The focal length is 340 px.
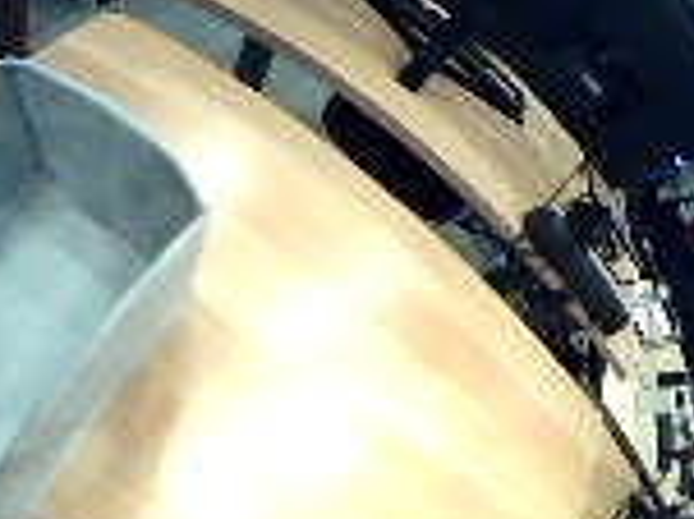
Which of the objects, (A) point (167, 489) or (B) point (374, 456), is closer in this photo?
(A) point (167, 489)

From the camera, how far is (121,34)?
0.417 meters

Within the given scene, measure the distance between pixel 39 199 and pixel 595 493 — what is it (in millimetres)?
1150

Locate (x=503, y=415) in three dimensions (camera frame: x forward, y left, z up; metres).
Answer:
(0.469, -0.242, -0.227)

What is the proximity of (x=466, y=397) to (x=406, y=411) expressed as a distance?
10.8 centimetres

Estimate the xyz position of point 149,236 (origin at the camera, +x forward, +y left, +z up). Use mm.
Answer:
(272, 169, 24)

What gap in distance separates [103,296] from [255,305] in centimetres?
15.4

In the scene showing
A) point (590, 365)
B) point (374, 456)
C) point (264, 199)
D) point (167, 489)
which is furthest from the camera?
point (590, 365)

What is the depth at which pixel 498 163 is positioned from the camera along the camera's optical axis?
585 millimetres

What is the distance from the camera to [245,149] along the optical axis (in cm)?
43.1

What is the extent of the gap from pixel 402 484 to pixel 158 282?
351mm

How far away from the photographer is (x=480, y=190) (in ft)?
1.707

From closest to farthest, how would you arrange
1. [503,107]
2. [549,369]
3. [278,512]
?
[278,512] → [549,369] → [503,107]

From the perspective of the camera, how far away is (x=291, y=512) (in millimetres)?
288

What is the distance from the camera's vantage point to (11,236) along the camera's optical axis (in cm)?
24.6

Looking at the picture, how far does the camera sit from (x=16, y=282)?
23.6 cm

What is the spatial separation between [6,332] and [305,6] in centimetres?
62.1

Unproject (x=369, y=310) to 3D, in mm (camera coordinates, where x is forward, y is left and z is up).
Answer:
(422, -29, -61)

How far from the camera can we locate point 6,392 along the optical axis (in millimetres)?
198

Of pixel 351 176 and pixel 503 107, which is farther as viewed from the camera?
pixel 503 107

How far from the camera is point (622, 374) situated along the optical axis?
609 millimetres

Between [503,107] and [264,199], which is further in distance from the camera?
[503,107]

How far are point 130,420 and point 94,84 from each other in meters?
0.422
